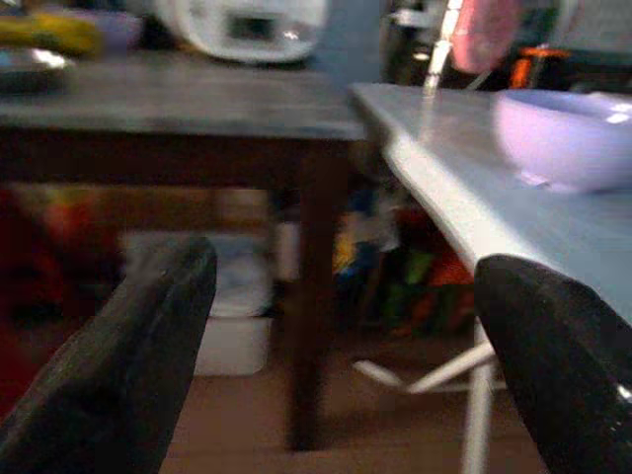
- distance to the spot at x=262, y=73 minus distance to the spot at x=433, y=144: 30.4 cm
- estimated depth of the spot at x=575, y=242: 25.7 cm
- the spot at x=441, y=24 distance to camera: 71.7 cm
- the spot at x=361, y=272 distance from viewpoint: 100.4 cm
- camera depth of the spot at x=572, y=45: 79.0 cm
- distance from camera to the spot at x=272, y=357: 100.7 cm
